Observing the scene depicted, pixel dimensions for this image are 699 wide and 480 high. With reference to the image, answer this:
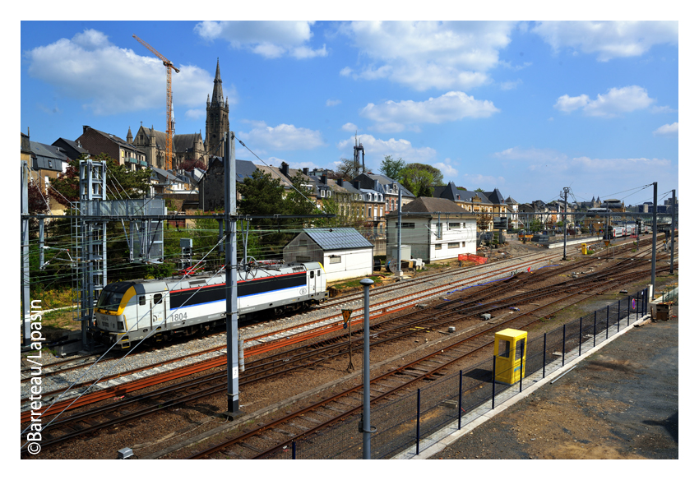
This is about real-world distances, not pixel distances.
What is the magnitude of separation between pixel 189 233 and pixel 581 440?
26685 millimetres

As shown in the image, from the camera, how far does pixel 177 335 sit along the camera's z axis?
20.0 meters

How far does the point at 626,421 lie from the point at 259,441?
970cm

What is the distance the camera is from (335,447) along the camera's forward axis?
1037 centimetres

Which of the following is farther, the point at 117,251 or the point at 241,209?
the point at 241,209

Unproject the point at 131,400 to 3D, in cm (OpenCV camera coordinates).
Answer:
(-658, 486, 1304)

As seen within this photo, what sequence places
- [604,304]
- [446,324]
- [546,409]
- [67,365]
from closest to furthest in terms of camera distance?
[546,409] → [67,365] → [446,324] → [604,304]

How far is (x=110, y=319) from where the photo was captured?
57.8ft

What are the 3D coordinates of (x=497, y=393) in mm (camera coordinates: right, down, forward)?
(4651, 4806, 13508)

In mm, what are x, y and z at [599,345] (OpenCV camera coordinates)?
(10556, 4455, 18172)

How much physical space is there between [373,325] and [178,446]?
41.9 ft

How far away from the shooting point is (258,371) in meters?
15.6

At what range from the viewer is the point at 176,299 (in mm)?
18906

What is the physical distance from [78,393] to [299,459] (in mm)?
8647

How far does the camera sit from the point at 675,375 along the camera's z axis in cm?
1489

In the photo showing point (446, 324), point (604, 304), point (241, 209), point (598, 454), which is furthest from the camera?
point (241, 209)

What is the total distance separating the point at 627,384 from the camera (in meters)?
14.1

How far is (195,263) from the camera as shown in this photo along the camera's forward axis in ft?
91.1

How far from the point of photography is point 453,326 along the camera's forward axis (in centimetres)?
2195

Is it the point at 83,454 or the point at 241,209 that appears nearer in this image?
the point at 83,454

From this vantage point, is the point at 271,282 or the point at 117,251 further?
the point at 117,251

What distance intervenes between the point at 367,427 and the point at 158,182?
70.9m

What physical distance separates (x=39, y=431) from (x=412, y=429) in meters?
9.50
